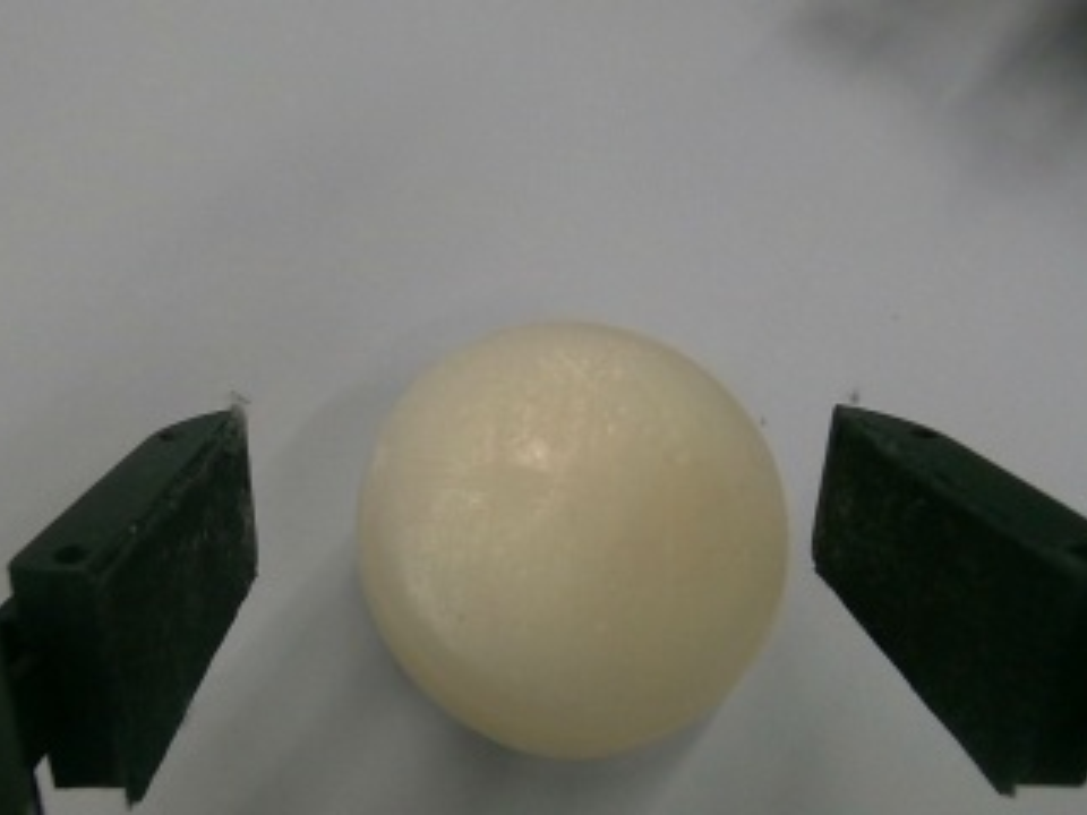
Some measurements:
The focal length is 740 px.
The physical width of the cream egg-like ball comes out to 63 mm.
